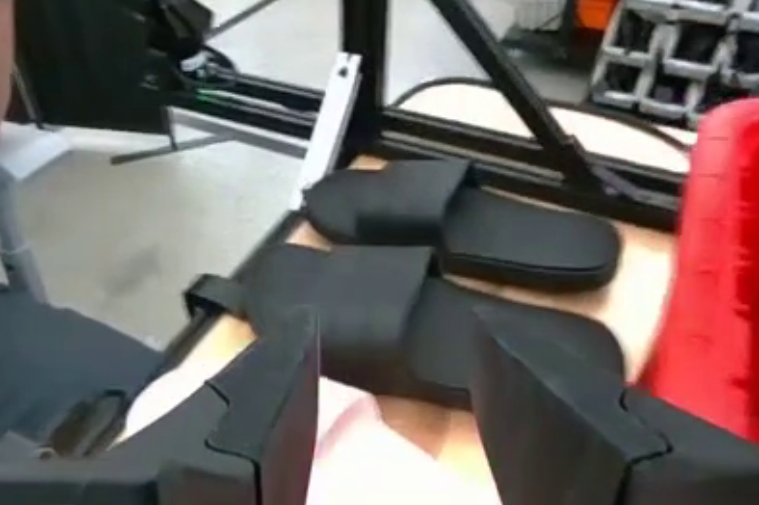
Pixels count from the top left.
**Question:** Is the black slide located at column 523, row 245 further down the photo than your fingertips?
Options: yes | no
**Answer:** no

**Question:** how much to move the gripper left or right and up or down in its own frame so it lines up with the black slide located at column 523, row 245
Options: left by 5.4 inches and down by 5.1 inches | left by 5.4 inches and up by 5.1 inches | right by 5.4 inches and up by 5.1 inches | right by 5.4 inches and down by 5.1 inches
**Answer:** right by 5.4 inches and down by 5.1 inches

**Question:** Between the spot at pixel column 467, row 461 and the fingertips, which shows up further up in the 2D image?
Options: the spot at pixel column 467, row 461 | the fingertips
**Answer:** the fingertips

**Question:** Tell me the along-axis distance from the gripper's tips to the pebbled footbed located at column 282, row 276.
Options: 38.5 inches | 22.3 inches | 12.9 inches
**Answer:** 12.9 inches

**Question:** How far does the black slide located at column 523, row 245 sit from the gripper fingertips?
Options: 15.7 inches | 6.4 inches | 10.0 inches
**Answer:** 15.7 inches

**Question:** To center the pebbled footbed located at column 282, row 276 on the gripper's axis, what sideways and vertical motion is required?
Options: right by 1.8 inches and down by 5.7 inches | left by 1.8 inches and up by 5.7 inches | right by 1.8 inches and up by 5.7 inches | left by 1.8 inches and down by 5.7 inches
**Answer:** left by 1.8 inches and down by 5.7 inches

